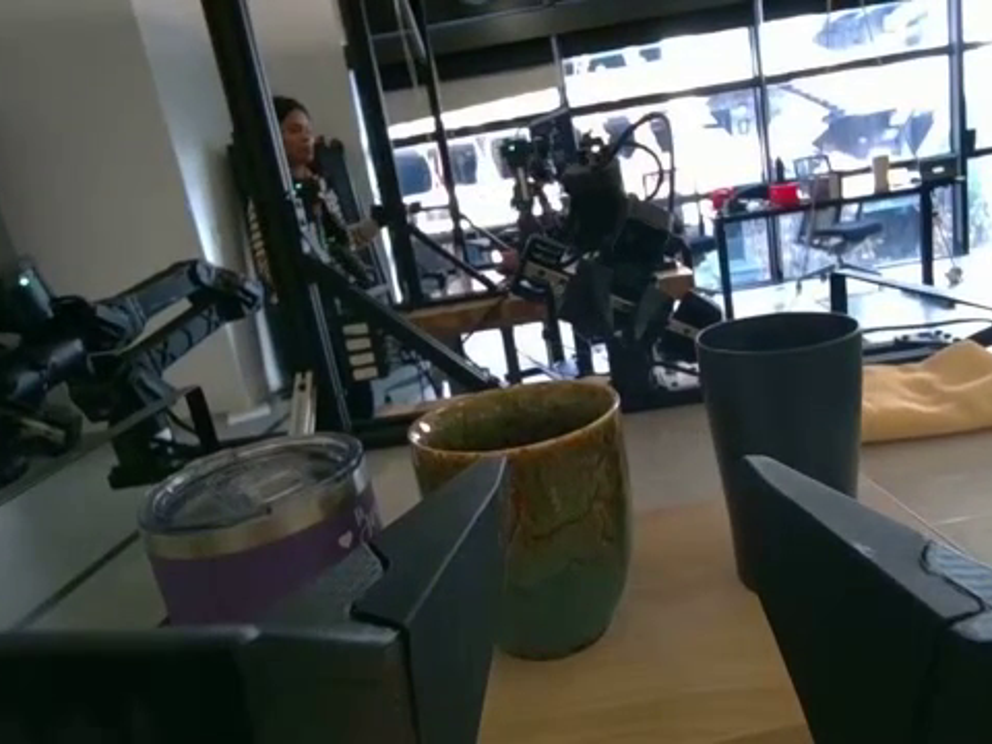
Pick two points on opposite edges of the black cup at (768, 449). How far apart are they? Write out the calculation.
Real span: about 6.4 cm
Edges: (718, 458), (859, 435)
Span in pixels = sqrt((859 - 718)^2 + (458 - 435)^2) = 143 px
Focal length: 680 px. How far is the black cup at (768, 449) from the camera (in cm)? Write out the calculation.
Depth = focal length * real span / span in pixels = 680 * 6.4 / 143 = 30.4 cm
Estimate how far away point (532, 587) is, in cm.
29.0
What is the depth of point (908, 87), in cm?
468.2
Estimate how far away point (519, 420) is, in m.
0.34
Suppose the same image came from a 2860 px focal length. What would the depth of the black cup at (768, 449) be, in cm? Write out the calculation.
Depth = focal length * real span / span in pixels = 2860 * 6.4 / 143 = 128.0 cm
